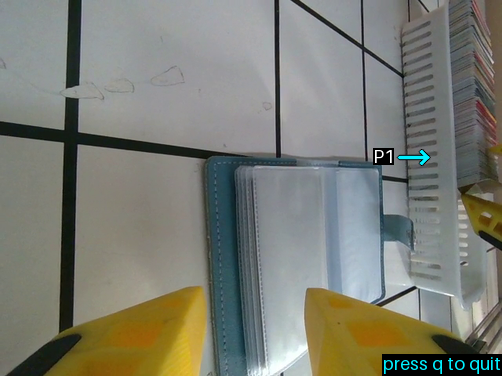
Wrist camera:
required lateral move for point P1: right
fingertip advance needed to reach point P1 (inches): 7.3
